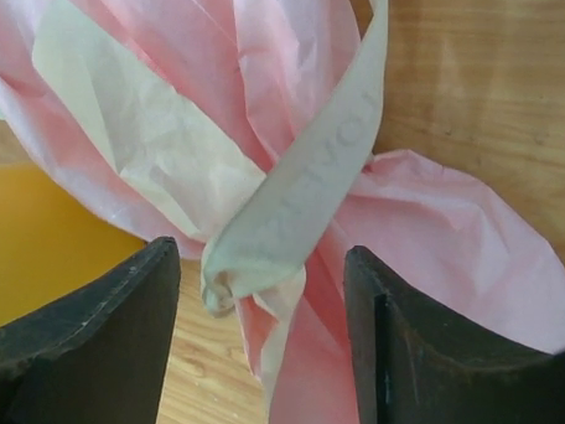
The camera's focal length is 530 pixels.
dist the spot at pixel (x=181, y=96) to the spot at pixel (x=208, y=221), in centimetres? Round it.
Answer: 4
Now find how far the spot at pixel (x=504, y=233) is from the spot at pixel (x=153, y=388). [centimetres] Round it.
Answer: 12
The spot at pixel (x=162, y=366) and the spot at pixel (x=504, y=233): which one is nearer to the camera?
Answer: spot at pixel (x=162, y=366)
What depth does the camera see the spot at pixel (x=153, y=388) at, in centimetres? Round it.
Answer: 12
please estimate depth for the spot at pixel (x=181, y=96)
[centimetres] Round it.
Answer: 16
